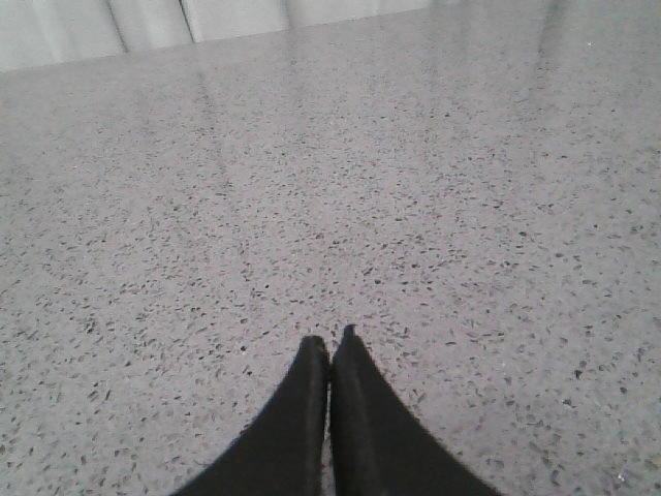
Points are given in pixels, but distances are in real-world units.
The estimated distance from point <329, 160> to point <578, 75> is 7.4 inches.
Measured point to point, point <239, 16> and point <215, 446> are 18.7 inches apart.
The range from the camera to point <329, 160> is 11.5 inches.
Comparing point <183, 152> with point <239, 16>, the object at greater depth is point <239, 16>.
